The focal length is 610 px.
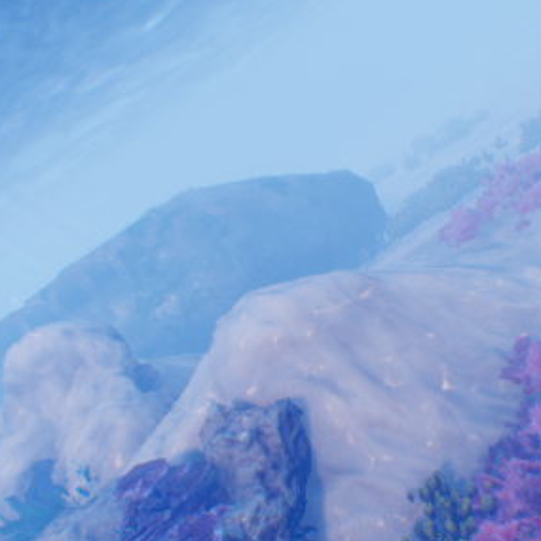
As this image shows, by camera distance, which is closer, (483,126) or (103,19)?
(103,19)

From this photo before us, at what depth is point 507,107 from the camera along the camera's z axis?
33350mm

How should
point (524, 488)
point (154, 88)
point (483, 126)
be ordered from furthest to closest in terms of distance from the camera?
point (154, 88) → point (483, 126) → point (524, 488)

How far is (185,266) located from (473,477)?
14.4 metres

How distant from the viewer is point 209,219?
872 inches

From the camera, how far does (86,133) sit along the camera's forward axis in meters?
40.2

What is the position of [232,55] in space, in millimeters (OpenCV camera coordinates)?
(-2695, -16572, 49855)

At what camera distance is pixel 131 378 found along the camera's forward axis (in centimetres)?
1476

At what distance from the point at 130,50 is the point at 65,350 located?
56.9 feet

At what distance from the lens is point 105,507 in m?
10.7

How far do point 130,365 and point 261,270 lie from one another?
274 inches

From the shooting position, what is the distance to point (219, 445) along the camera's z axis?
9751 mm

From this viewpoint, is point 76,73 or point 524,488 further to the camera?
point 76,73

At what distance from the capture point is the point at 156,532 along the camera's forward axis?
364 inches

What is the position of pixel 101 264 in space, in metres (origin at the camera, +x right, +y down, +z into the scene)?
(-5.96, -0.10, 22.79)

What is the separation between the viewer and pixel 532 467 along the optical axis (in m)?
8.89

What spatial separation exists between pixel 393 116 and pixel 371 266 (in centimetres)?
5295

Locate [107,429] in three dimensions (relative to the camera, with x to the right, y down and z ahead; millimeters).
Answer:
(-3517, 3542, 13531)

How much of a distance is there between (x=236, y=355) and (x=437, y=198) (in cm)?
1585

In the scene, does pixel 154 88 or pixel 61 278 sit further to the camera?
pixel 154 88

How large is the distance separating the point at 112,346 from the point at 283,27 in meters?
44.5

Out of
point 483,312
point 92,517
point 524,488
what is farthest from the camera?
point 483,312

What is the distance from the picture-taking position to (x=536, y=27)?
5880cm
